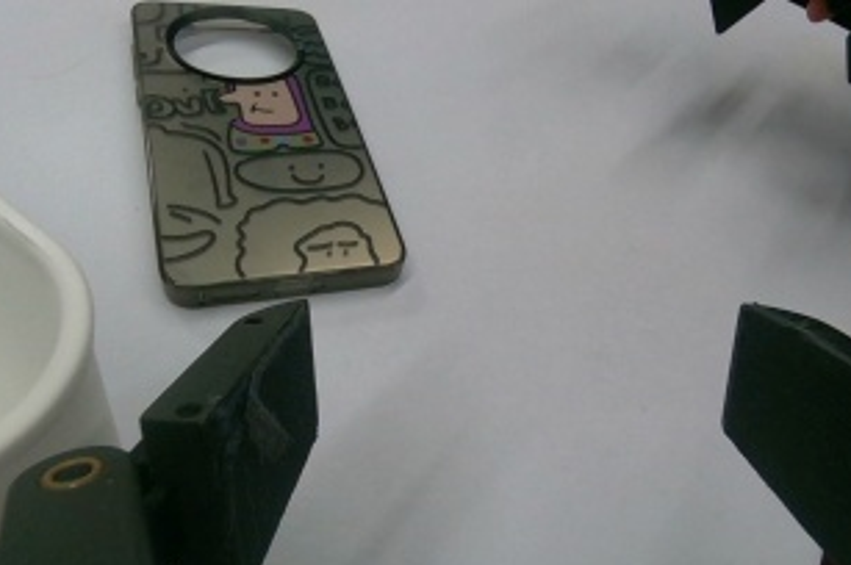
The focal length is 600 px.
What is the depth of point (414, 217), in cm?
23.7
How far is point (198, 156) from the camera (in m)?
0.21
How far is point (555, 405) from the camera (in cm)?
20.0
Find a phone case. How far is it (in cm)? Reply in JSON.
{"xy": [275, 220], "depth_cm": 20.3}
